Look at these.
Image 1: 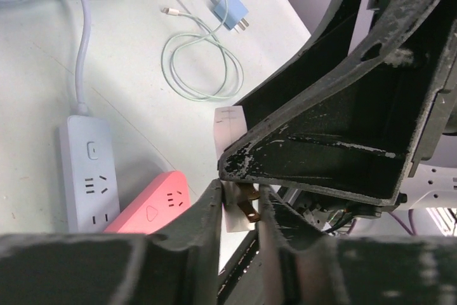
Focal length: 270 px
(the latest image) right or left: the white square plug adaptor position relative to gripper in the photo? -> left
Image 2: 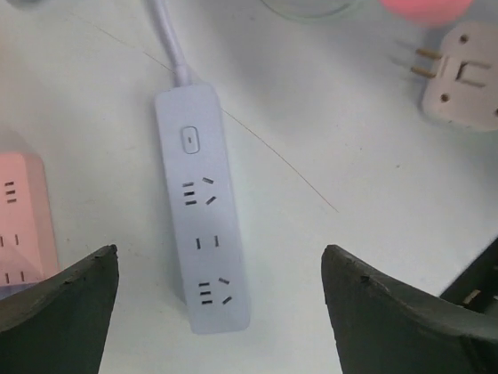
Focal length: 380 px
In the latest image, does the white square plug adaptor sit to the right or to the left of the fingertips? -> right
